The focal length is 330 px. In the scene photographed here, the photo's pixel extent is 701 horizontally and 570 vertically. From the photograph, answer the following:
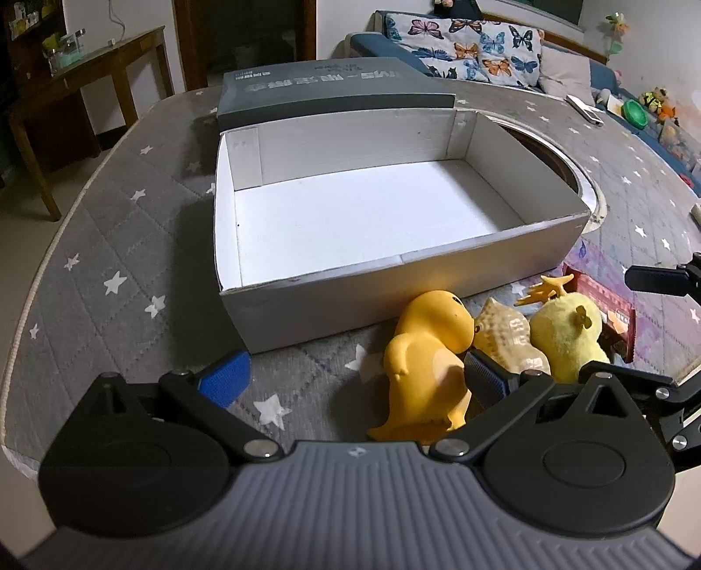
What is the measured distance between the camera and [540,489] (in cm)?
4.1

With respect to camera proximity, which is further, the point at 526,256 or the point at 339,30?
the point at 339,30

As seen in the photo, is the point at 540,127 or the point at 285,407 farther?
the point at 540,127

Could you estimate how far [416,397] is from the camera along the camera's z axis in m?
0.143

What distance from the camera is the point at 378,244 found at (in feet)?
0.856

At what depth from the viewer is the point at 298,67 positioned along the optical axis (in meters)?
0.396

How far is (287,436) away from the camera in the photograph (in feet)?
0.551

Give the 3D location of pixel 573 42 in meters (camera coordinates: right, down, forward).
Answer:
(1.990, -2.128, 1.911)

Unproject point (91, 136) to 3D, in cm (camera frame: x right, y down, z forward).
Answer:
(-186.4, -97.7, 157.7)

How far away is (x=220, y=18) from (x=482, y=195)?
11.057 feet

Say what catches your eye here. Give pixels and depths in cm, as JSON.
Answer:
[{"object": "open white box", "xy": [394, 263], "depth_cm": 16.7}, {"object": "yellow plush chick", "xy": [565, 333], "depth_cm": 16.1}, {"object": "red snack packet", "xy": [614, 307], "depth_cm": 20.1}, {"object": "beige shell", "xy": [508, 338], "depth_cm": 17.4}, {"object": "orange duck-like toy", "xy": [421, 351], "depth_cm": 15.8}]

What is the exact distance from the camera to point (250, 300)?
15.5 cm

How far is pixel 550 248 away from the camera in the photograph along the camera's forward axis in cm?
22.0

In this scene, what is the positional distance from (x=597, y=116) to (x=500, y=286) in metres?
0.780

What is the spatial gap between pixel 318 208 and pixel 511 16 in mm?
3088

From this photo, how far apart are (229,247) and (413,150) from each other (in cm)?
22.3

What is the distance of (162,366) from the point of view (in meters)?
0.188
